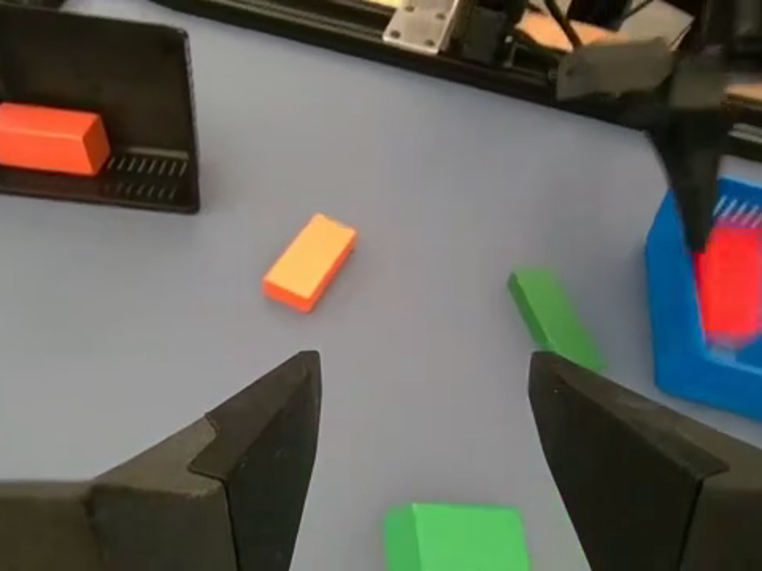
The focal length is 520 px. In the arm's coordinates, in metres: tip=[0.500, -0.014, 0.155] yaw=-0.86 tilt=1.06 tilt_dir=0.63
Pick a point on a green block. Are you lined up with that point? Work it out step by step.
Green block: at (457, 536)
Spot straight below the gripper: (353, 558)
Gap right in the image ~ 0.044 m
Gap up in the image ~ 0.005 m
Image right, in the arm's axes = (cos(yaw), sin(yaw)) = (cos(-0.86), sin(-0.86)) = (0.652, -0.758)
Image up, in the arm's axes = (-sin(yaw), cos(yaw)) = (0.758, 0.652)
Move = gap right * image right + gap up * image up = 0.044 * (0.652, -0.758) + 0.005 * (0.758, 0.652) = (0.032, -0.030) m
New position = tip + move = (0.500, -0.014) + (0.032, -0.030) = (0.532, -0.044) m
Distance to move = sqrt(0.032**2 + (-0.030)**2) = 0.044 m
Lined up (within 0.02 m)? 0.044 >= 0.02, so no
